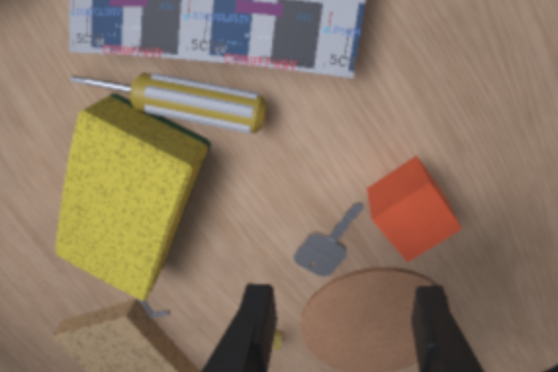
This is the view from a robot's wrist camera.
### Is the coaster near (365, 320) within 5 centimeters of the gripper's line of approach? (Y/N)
N.

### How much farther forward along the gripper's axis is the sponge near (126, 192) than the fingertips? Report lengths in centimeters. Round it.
Approximately 5 centimeters.

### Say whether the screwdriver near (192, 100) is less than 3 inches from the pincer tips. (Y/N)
N.

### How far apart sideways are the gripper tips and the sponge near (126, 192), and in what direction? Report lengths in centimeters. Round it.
11 centimeters to the left.

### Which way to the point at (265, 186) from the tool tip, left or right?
Left.

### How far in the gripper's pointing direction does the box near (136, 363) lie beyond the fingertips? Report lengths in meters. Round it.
Approximately 0.06 meters.

